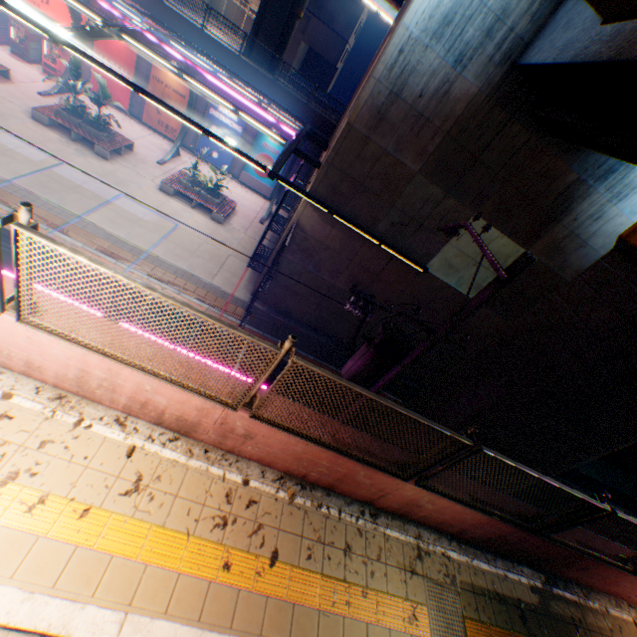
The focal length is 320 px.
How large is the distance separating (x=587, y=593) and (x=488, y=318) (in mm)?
11650

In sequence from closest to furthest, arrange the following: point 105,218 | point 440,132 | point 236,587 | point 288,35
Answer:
point 236,587 < point 440,132 < point 105,218 < point 288,35

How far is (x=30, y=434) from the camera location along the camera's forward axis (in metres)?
3.50

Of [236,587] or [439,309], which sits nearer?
[236,587]

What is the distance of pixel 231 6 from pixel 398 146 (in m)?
39.1

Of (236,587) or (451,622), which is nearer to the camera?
(236,587)

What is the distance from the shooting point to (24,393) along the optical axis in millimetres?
3703

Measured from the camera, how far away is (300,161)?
23469 millimetres

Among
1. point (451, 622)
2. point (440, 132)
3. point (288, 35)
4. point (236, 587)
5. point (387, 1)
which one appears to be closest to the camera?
point (236, 587)

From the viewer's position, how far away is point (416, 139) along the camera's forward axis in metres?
11.6

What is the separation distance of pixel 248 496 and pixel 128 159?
2172 cm

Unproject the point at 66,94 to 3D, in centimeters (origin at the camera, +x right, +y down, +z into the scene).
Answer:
(-1607, -1429, 2028)

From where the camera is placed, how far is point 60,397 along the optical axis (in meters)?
3.85

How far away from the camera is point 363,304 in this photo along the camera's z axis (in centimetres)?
955

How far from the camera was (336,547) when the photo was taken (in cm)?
438

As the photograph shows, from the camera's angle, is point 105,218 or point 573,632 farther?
point 105,218

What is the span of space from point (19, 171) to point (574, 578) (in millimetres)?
22868

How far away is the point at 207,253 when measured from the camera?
17047 mm

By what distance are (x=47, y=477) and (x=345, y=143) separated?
12436mm

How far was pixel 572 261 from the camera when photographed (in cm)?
1380

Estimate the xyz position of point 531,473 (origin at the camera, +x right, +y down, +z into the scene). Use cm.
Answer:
(263, 190, 392)

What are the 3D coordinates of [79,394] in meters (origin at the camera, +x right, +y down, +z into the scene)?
(-2.96, 0.94, 3.94)

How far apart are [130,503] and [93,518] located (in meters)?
0.35
